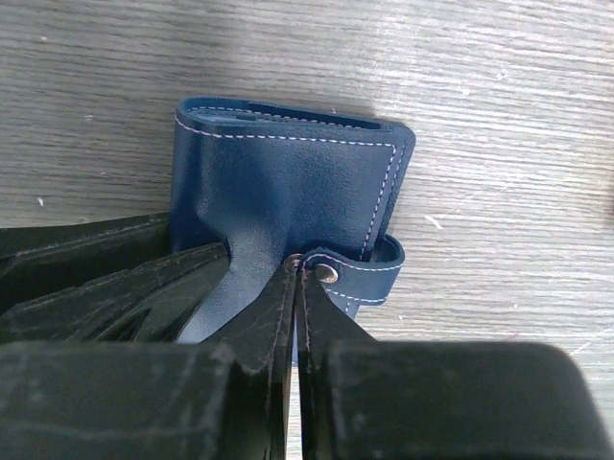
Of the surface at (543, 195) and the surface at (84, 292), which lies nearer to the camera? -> the surface at (84, 292)
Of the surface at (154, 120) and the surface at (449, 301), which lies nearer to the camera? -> the surface at (154, 120)
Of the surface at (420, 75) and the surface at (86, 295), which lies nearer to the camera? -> the surface at (86, 295)
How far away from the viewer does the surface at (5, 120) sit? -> approximately 125 mm
